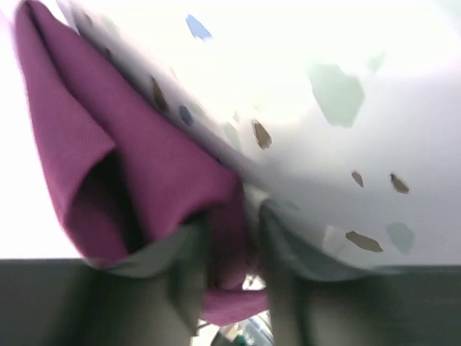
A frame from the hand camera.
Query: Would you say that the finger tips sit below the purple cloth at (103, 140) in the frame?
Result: Yes.
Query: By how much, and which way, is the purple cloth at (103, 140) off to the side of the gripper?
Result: 2.3 in to the left or so.
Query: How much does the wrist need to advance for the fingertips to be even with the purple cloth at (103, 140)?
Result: 0.4 in ahead.
